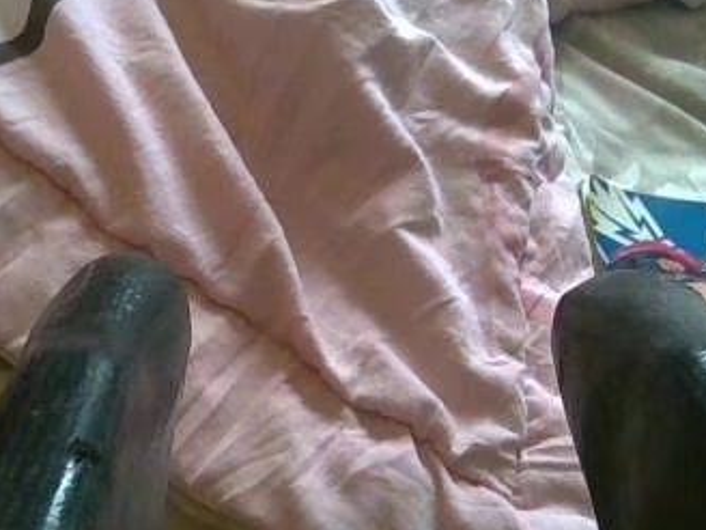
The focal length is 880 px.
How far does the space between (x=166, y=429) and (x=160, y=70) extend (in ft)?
0.762

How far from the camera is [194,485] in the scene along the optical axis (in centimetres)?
24.7

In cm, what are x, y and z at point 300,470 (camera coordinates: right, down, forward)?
(-1.6, 6.0, 25.2)

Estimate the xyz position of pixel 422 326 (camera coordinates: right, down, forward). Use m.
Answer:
(0.022, 0.020, 0.281)

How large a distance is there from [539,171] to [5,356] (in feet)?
0.667

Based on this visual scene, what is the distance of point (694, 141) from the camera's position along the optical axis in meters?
0.426

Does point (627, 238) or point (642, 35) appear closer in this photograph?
point (627, 238)

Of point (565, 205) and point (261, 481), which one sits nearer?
point (261, 481)

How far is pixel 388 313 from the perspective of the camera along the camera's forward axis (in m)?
0.282

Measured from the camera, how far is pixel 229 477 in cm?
24.8

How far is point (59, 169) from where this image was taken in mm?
273

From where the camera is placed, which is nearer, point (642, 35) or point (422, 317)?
point (422, 317)

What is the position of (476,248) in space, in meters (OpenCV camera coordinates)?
(0.042, -0.006, 0.302)

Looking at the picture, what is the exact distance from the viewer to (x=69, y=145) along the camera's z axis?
278 mm

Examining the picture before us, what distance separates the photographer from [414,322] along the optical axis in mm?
281

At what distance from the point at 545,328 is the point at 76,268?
15.6 cm

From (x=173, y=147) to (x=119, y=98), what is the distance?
0.084 feet

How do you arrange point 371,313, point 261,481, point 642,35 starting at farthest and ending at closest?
point 642,35, point 371,313, point 261,481

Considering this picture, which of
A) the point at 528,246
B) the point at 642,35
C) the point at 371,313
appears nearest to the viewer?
the point at 371,313

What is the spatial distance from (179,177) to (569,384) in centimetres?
20.6

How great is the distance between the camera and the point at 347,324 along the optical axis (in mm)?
277

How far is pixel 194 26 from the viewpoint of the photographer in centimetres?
31.9

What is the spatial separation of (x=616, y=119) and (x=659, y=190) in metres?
0.049
